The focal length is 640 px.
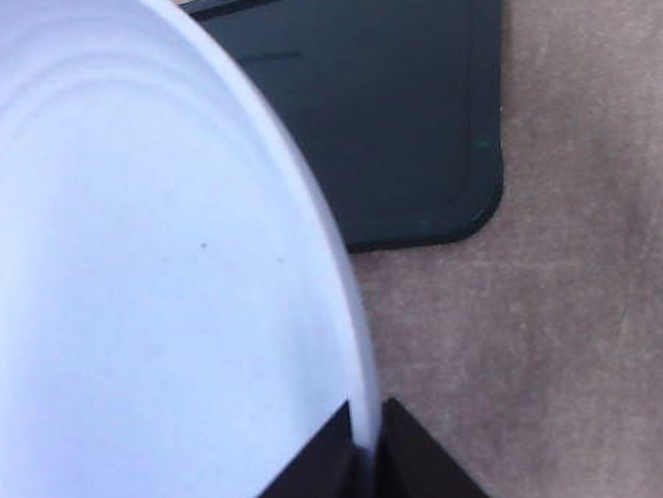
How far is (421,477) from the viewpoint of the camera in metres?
0.090

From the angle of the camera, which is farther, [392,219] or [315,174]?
[315,174]

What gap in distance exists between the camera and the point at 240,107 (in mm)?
132

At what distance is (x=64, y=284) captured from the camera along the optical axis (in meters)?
0.190

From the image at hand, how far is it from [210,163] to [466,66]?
173 millimetres

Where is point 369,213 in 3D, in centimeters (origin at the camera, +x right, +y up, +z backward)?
(1.7, 1.6, -28.0)

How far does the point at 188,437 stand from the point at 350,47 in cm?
21.7

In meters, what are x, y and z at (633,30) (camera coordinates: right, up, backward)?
(0.122, 0.088, -0.258)

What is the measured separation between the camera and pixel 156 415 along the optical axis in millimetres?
173

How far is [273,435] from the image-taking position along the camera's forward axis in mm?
145

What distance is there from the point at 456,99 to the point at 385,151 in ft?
0.126

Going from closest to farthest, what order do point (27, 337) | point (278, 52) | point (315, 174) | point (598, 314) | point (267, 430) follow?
1. point (267, 430)
2. point (27, 337)
3. point (598, 314)
4. point (315, 174)
5. point (278, 52)

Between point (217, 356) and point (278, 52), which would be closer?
point (217, 356)

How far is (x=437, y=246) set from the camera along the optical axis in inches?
10.41

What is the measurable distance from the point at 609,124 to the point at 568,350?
91 millimetres

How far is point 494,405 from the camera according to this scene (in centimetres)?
23.1

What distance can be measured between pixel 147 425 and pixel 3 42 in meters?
0.104

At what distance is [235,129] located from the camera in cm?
13.8

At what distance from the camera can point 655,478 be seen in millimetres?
199

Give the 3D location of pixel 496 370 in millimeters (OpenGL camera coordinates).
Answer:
(61, -45, -235)

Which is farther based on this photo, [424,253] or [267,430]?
[424,253]

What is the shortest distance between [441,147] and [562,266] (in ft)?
0.242

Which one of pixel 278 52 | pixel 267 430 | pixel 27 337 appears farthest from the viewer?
pixel 278 52
